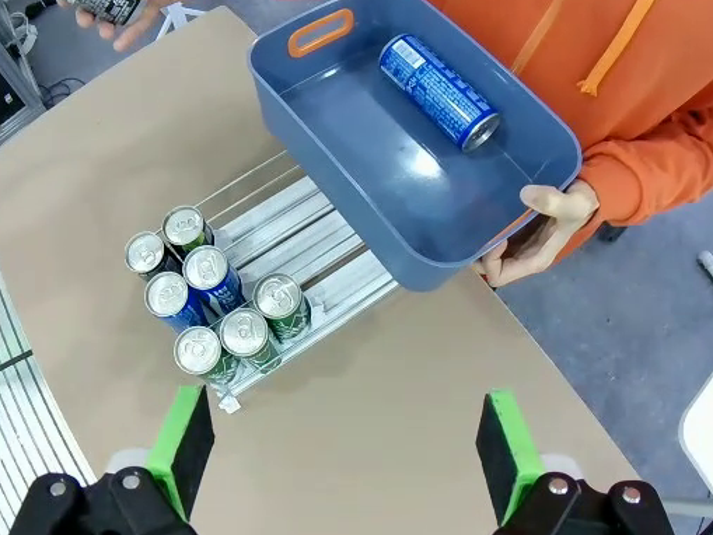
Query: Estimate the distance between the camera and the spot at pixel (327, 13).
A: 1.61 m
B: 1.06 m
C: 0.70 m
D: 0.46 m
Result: D
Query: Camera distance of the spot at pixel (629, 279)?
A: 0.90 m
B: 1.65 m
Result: B
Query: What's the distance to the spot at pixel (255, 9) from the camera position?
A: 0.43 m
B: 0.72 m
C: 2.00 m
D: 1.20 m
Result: C
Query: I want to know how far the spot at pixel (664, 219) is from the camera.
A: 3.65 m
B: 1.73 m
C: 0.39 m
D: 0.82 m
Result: B
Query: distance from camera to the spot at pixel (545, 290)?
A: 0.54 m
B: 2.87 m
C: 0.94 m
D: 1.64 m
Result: D
